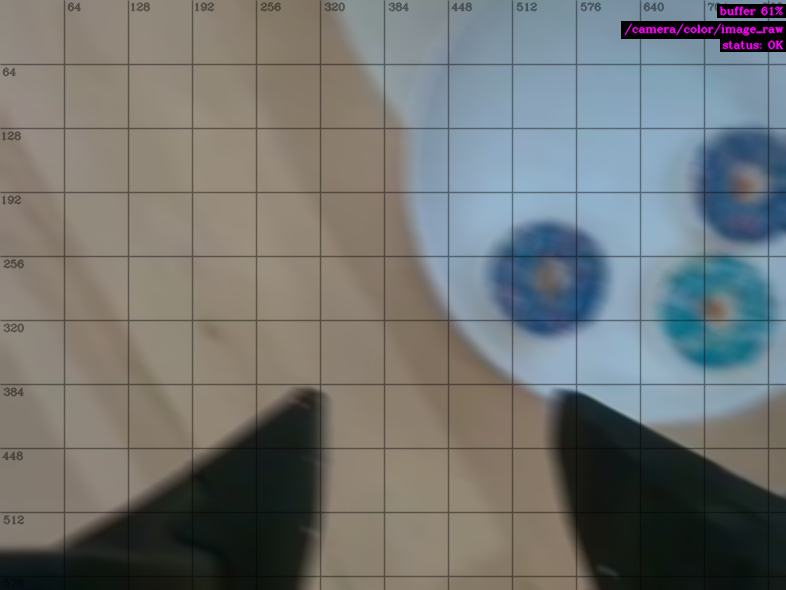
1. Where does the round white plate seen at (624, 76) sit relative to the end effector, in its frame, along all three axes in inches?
right: 3.5 / up: 2.1 / forward: 7.4
